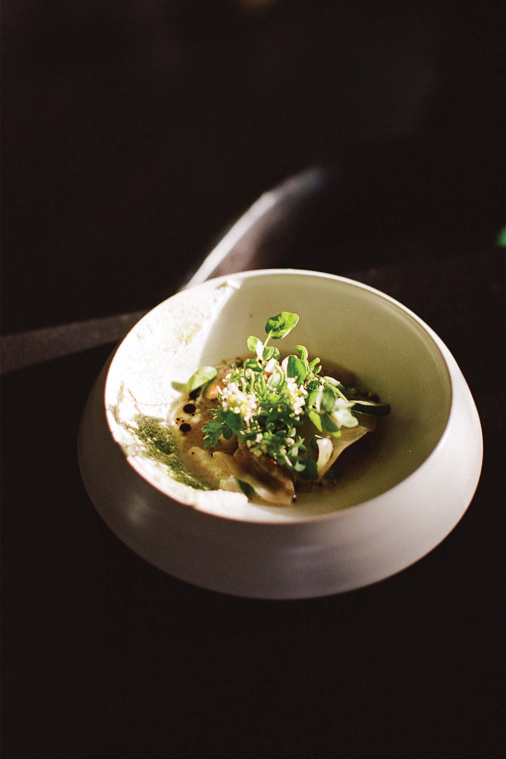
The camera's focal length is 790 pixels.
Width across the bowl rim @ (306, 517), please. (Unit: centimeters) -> About 17 cm across.
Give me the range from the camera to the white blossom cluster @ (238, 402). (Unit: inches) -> The white blossom cluster @ (238, 402) sits about 16 in away.
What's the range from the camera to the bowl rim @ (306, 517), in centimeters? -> The camera is 37 cm from the bowl rim @ (306, 517).
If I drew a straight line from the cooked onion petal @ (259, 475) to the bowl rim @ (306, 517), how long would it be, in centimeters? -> 5 cm or so.
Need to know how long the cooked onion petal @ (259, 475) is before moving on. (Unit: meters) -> It measures roughly 0.05 m.
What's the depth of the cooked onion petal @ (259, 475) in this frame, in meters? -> Depth: 0.41 m.
